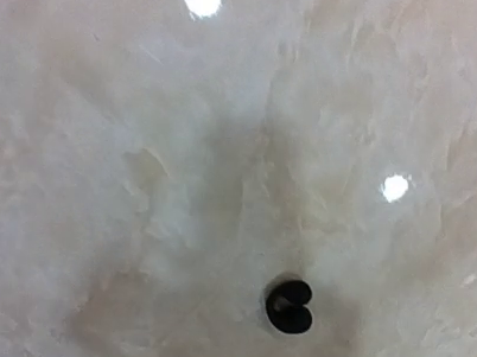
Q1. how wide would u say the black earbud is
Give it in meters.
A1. 0.020m

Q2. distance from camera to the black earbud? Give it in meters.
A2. 0.194m

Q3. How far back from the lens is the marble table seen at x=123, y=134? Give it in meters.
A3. 0.162m

